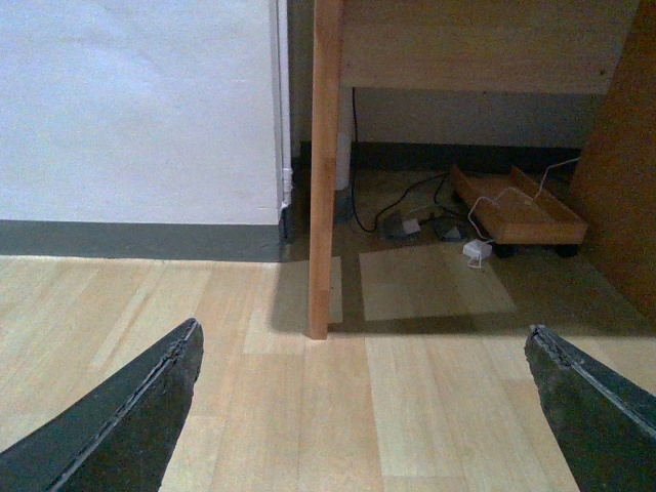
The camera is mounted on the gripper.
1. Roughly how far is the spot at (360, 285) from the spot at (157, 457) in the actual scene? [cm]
91.1cm
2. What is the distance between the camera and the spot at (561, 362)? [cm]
8.6cm
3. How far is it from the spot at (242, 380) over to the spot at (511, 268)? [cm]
74.3cm
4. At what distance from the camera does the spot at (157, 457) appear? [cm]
8.1cm
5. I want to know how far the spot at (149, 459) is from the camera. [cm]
7.8cm
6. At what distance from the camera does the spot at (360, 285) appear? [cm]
98.4cm
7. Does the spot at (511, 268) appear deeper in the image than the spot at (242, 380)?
yes
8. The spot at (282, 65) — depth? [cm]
88.4cm
